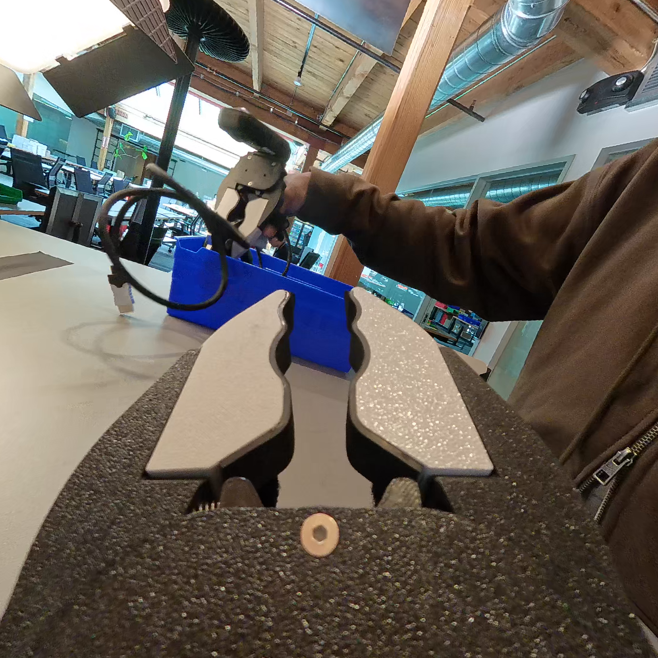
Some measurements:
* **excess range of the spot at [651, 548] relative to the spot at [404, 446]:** 17.5 centimeters.
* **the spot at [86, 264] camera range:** 48.2 centimeters.
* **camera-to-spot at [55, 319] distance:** 30.7 centimeters.
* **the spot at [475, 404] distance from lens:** 7.8 centimeters.
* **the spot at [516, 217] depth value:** 44.3 centimeters.
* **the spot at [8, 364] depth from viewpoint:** 22.7 centimeters.
